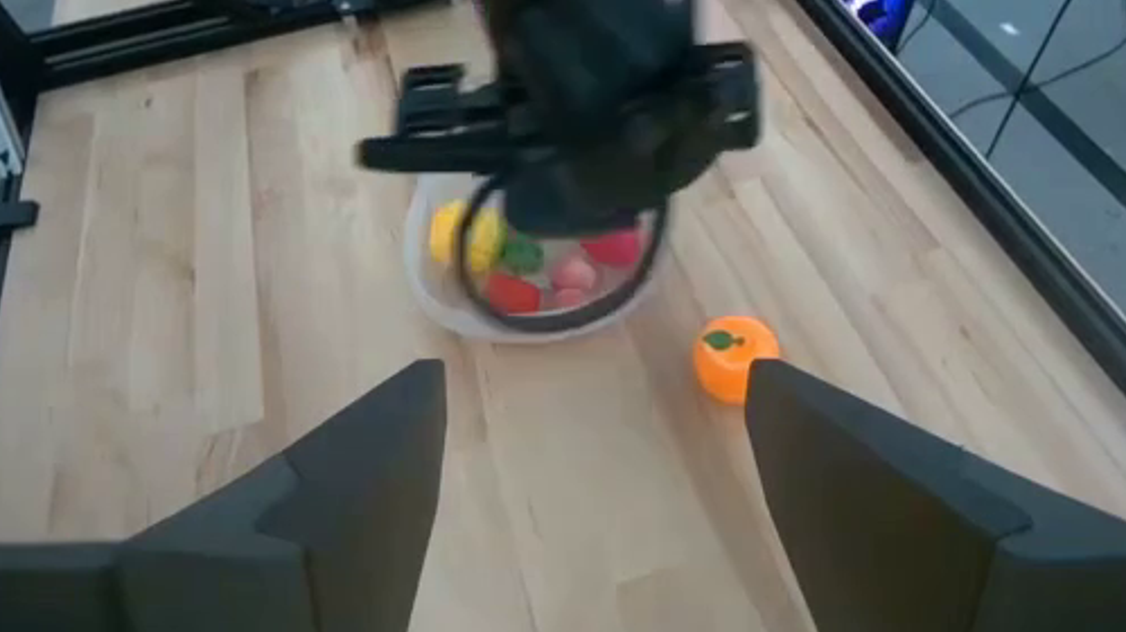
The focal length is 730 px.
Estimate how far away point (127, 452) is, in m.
0.48
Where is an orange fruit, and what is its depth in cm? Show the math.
Pixel: (729, 355)
Edge pixels: (706, 389), (759, 319)
Size in pixels = √((759 - 706)² + (389 - 319)²) = 88 px
Real size ≈ 5.4 cm
Distance = focal length · real size / size in pixels = 730 · 5.4 / 88 = 44.8 cm
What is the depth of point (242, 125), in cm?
65.4
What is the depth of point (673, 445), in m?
0.46
